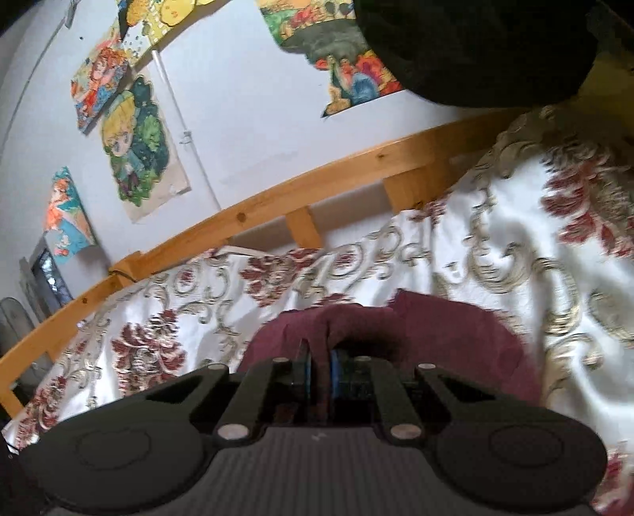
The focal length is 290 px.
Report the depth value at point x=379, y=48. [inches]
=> Approximately 9.1 inches
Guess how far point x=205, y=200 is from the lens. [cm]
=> Approximately 63.6 centimeters
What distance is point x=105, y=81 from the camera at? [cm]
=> Approximately 52.9 centimeters
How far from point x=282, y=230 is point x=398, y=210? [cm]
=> Approximately 22.6 centimeters
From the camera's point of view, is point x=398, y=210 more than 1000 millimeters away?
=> No
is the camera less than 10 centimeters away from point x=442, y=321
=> No
